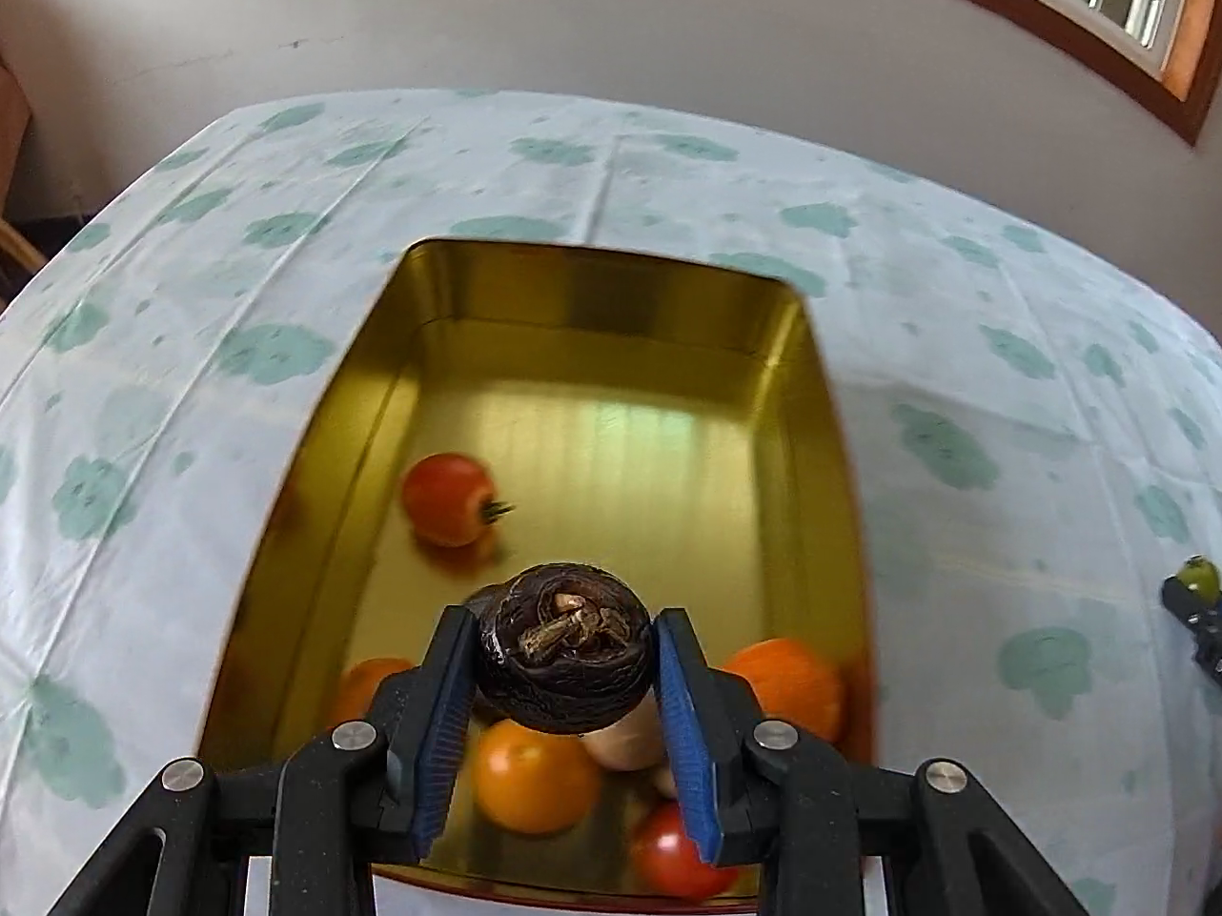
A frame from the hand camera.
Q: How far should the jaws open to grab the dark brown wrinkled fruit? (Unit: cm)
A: 3.4 cm
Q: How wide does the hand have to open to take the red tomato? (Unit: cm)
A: 3.1 cm
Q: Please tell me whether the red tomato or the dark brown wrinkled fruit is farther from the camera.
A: the red tomato
